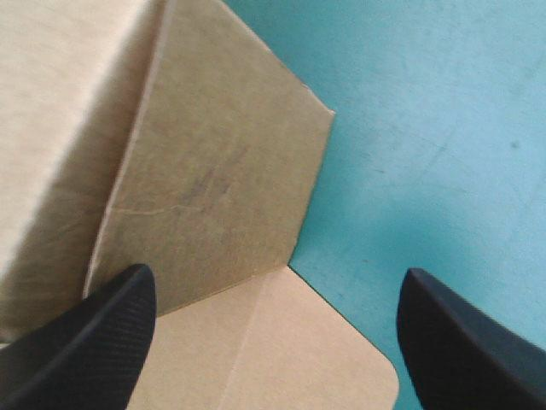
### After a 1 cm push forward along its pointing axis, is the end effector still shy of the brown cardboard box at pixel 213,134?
Yep

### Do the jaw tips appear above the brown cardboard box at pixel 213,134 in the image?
Nope.

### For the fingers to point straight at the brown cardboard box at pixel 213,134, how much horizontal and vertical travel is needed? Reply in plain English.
The gripper is lined up with the brown cardboard box at pixel 213,134 once it moves 2.0 cm to the left and 4.1 cm up.

